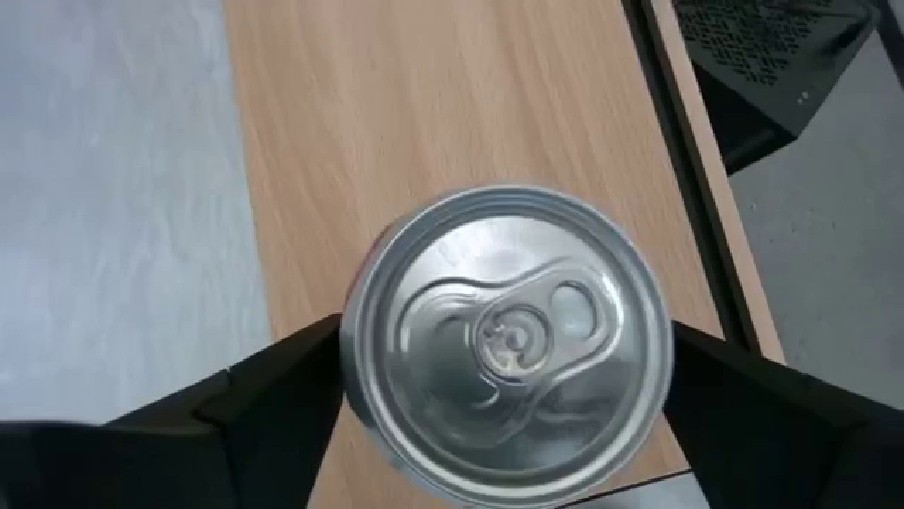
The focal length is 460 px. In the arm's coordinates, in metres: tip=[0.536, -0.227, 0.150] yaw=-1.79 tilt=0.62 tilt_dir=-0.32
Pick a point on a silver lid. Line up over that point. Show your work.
Silver lid: pixel (506, 340)
Where the gripper would land: (499, 335)
Offset right in the picture ≈ -0.002 m
Offset up in the picture ≈ -0.004 m
Picture right, in the arm's axes = (cos(yaw), sin(yaw)) = (cos(-1.79), sin(-1.79)) = (-0.217, -0.976)
Picture up, in the arm's axes = (-sin(yaw), cos(yaw)) = (0.976, -0.217)
Move = offset right * picture right + offset up * picture up = -0.002 * (-0.217, -0.976) + (-0.004) * (0.976, -0.217) = (-0.003, 0.003) m
Goal = tip + move = (0.536, -0.227) + (-0.003, 0.003) = (0.533, -0.224) m
Distance to move = sqrt((-0.003)^2 + 0.003^2) = 0.004 m
Lined up to begin with (within 0.02 m)? 0.004 < 0.02, so yes
